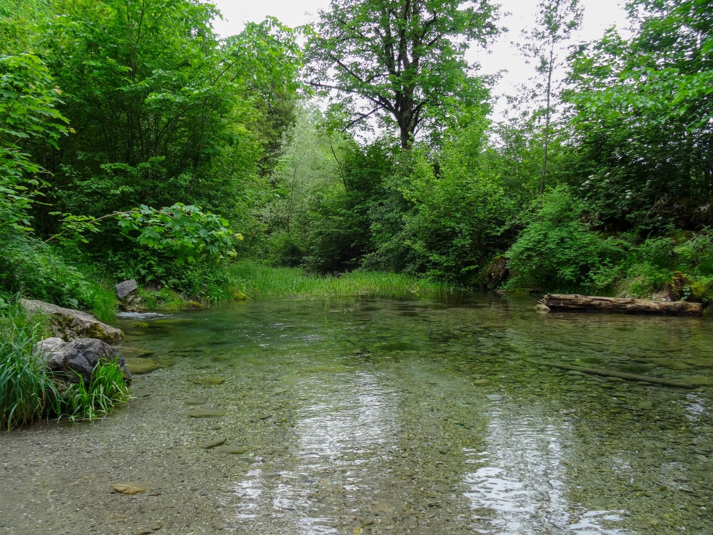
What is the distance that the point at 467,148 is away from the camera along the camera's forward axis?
16.2 m

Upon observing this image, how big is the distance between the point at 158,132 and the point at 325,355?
911 centimetres

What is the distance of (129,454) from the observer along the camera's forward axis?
288 centimetres

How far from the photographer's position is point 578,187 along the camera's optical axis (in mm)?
13602

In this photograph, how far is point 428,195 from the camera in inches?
630

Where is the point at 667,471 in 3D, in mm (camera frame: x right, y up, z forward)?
(2084, -1367, 2645)

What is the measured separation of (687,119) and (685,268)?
4.46 metres

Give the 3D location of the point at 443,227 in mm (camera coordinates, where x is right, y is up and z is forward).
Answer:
(3502, 1597, 15797)

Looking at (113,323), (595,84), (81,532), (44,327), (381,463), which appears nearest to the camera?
(81,532)

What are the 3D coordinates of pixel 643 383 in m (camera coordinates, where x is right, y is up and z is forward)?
(3.21, -1.30, 4.41)

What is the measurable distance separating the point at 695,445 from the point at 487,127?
15.7m

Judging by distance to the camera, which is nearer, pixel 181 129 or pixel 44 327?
pixel 44 327

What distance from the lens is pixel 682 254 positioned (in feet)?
31.4

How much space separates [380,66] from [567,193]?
1347 centimetres

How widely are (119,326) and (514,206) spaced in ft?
45.0

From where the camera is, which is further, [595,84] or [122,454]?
[595,84]

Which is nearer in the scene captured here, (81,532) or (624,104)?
(81,532)

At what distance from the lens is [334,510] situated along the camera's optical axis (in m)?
2.26

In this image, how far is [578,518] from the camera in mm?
2178

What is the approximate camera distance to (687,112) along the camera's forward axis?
1091 cm

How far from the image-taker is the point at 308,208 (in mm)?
26375

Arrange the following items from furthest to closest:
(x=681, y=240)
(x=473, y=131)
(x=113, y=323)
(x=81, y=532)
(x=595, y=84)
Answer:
1. (x=473, y=131)
2. (x=595, y=84)
3. (x=681, y=240)
4. (x=113, y=323)
5. (x=81, y=532)

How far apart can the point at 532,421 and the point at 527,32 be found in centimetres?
1705
